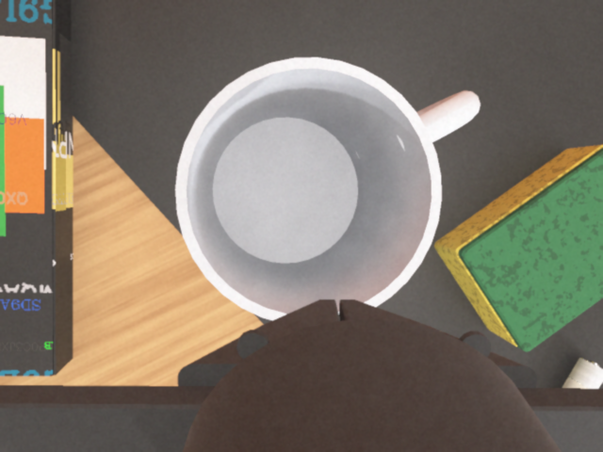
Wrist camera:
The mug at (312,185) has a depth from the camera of 25cm.
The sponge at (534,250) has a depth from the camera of 23cm.
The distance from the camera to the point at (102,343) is 25cm.
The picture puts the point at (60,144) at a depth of 23cm.
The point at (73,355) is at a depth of 25cm.
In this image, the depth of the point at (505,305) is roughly 23cm.
